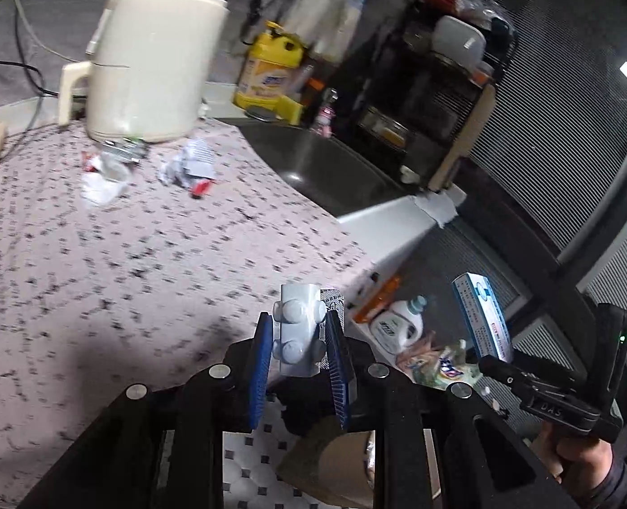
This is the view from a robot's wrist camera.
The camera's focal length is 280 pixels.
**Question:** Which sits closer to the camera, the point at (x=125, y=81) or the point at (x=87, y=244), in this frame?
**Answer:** That's the point at (x=87, y=244).

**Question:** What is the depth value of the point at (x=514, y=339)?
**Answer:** Its depth is about 74.5 centimetres.

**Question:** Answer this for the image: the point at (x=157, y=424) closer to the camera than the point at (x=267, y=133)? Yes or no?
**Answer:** Yes

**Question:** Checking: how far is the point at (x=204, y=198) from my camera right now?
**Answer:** The point at (x=204, y=198) sits about 33.4 centimetres away.

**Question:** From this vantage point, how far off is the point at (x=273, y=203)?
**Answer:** 37.4 centimetres from the camera.

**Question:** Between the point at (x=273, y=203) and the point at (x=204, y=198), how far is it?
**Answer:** ~9.5 centimetres

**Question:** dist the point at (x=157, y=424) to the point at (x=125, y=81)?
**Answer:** Estimated: 41.3 centimetres.

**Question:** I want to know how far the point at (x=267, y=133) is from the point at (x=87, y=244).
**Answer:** Around 52.0 centimetres.

